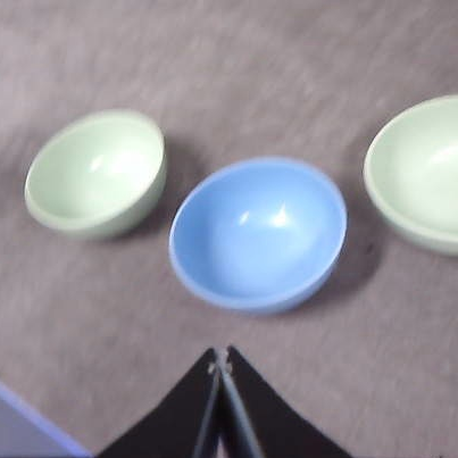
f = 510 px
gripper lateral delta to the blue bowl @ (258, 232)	Right by 3.3 cm
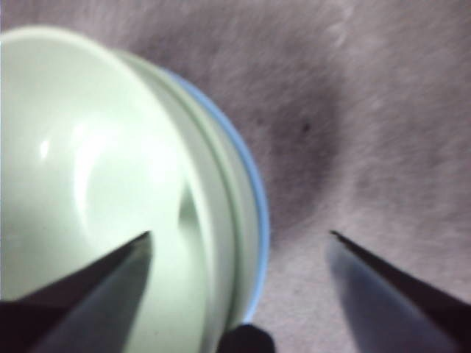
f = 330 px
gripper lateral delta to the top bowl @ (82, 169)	Left by 8.1 cm
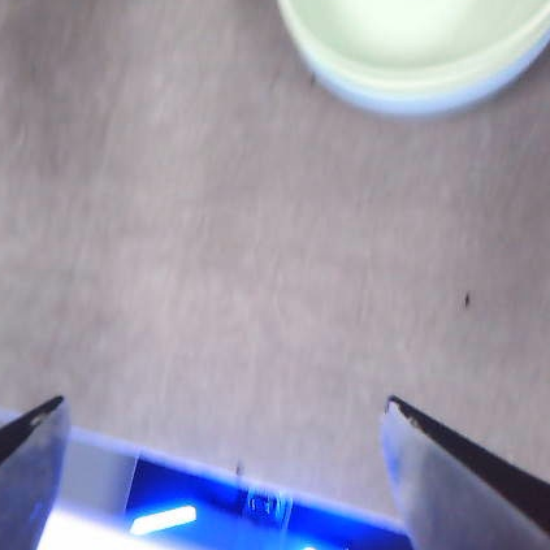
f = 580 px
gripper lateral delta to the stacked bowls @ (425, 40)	Right by 11.2 cm
